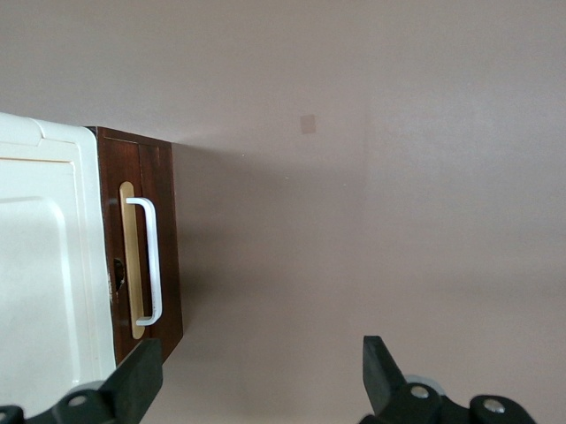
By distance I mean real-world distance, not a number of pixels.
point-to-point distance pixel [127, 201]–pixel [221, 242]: 19.6 cm
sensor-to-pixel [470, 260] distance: 57.0 cm
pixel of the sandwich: can't see any sandwich
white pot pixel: white pot not found
